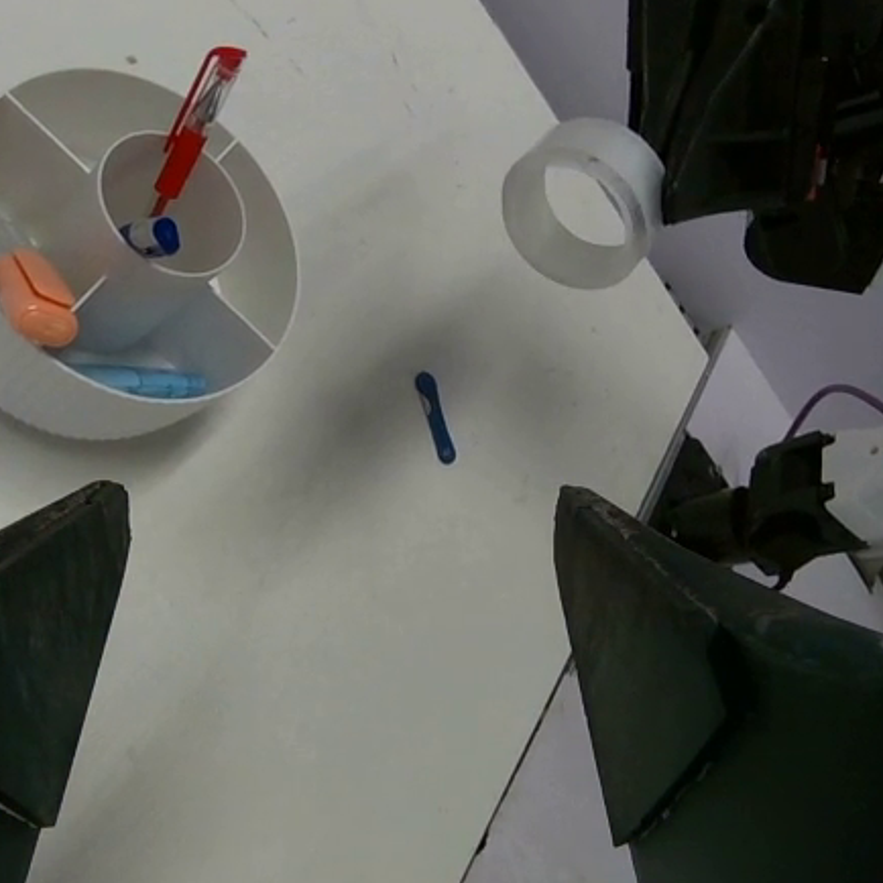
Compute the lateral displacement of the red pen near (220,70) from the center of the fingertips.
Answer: left: 0.050 m
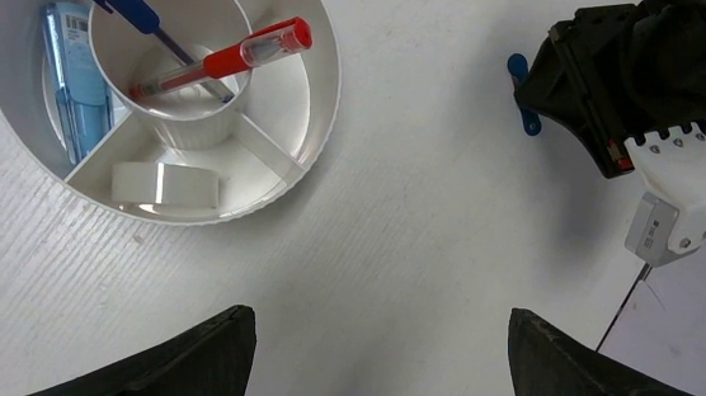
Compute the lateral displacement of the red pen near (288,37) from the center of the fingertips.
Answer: left: 0.034 m
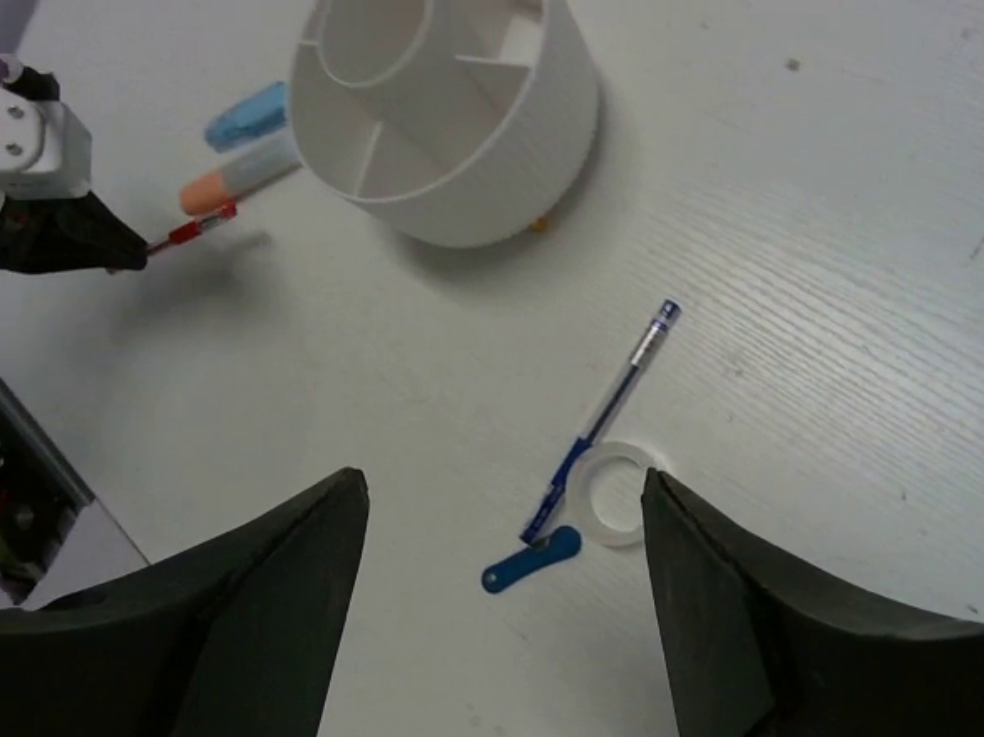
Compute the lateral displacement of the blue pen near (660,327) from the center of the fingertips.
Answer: right: 0.071 m
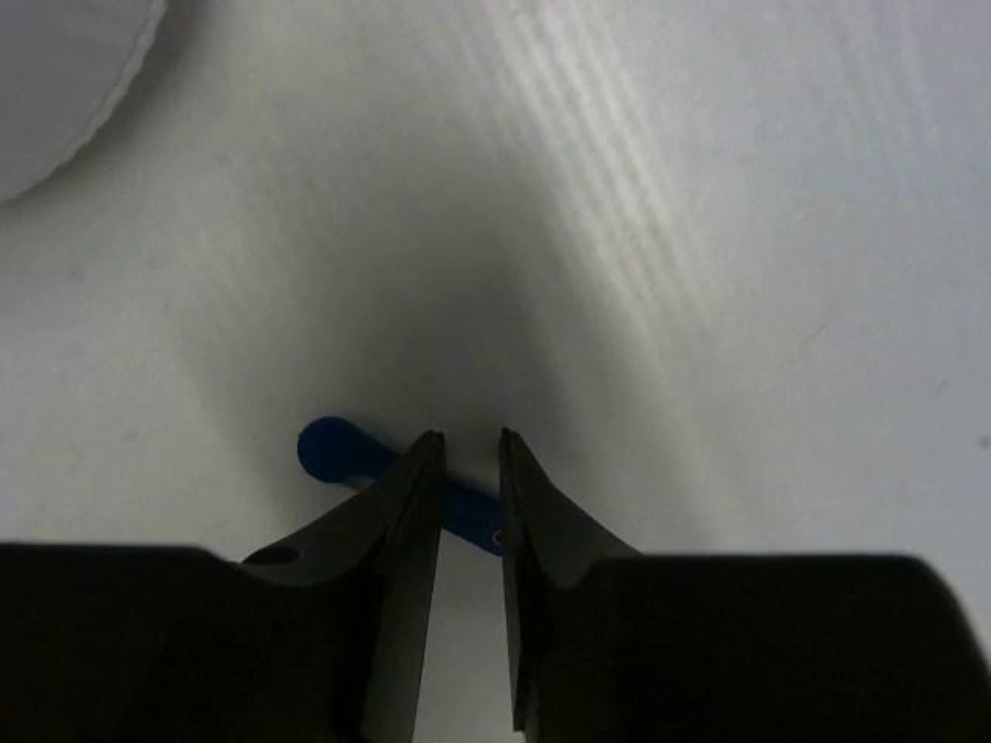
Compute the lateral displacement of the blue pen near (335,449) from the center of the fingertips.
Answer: left: 0.033 m
